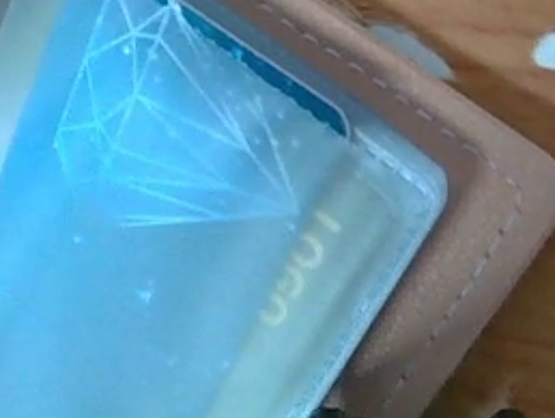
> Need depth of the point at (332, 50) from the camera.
9.0cm
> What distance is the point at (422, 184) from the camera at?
8.8cm
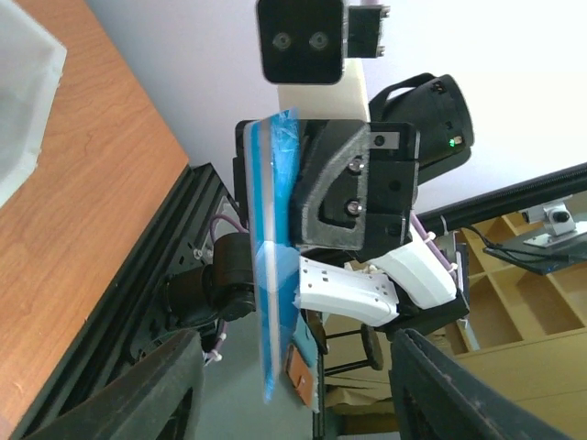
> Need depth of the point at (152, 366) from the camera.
7.1cm
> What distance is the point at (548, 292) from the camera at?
332.3cm
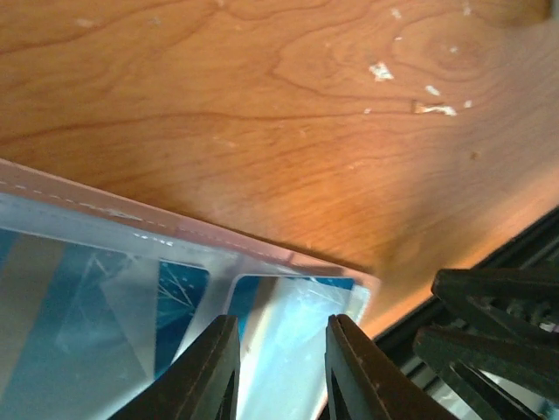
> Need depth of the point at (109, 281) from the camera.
8.0cm
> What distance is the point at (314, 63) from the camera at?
10.3cm
